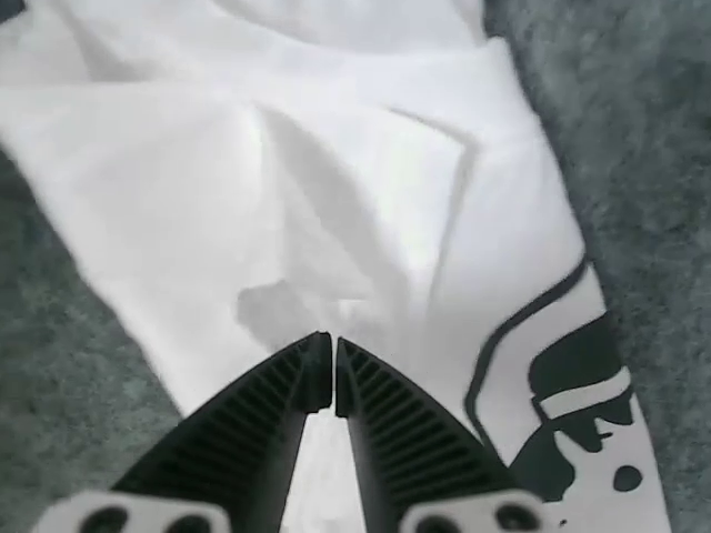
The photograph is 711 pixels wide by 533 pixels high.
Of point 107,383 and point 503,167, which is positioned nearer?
point 503,167

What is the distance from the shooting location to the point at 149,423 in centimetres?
16.3

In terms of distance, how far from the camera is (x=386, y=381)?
0.112 metres

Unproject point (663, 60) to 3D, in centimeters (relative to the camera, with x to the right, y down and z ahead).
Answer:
(7.6, -5.3, 12.9)

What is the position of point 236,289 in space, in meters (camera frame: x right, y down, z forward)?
(-0.037, 0.006, 0.142)

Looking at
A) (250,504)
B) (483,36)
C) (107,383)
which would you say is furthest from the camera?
(107,383)

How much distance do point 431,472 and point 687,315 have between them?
114 millimetres

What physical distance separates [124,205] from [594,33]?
128mm

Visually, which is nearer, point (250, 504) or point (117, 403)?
point (250, 504)

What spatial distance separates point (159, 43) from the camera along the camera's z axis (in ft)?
0.408

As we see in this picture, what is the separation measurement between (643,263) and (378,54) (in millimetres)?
97

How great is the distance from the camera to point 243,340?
147 millimetres

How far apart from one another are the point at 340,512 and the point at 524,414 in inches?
2.70

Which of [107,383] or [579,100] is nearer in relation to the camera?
[579,100]

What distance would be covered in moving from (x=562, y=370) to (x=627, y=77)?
0.282ft

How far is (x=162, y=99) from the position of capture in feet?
0.426

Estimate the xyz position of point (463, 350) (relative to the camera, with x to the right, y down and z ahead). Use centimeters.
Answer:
(2.8, 2.4, 14.6)

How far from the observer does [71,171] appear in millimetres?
128

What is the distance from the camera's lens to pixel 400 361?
0.481 feet

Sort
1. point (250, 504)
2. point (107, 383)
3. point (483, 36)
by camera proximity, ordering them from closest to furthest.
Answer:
1. point (250, 504)
2. point (483, 36)
3. point (107, 383)

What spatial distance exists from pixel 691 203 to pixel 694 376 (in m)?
0.060

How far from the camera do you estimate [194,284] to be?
0.460 ft

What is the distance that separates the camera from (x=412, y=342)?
14.4 centimetres
